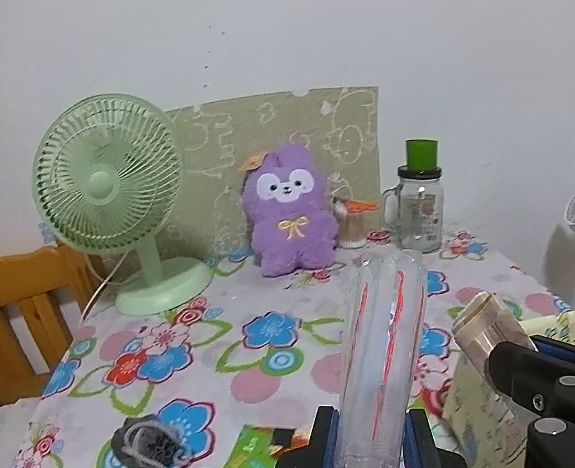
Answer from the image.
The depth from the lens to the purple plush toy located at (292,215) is 23.3 inches.
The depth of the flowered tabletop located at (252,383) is 14.5 inches.
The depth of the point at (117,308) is 22.9 inches.
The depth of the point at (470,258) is 22.5 inches.
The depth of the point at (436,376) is 13.0 inches.
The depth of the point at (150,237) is 20.4 inches.
